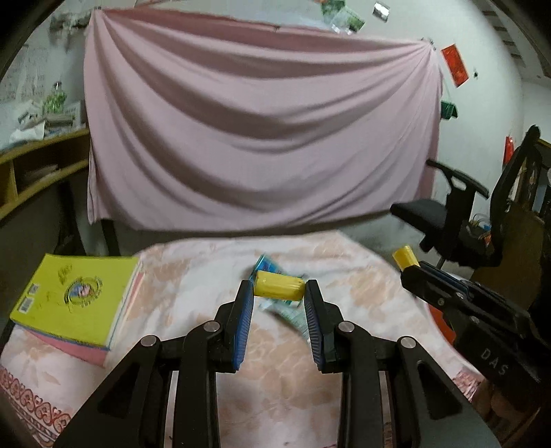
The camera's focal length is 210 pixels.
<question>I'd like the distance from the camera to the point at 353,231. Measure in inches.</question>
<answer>Looks like 48.6 inches.</answer>
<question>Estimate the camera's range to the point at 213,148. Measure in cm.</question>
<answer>It's roughly 76.3 centimetres from the lens.</answer>
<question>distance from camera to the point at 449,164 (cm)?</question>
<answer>Around 108.6 centimetres.</answer>
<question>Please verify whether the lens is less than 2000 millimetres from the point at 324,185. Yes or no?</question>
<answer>yes</answer>
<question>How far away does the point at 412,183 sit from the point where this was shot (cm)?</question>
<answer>Somewhere near 109.6 centimetres.</answer>
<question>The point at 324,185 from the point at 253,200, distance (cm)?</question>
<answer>It's about 33.6 centimetres.</answer>
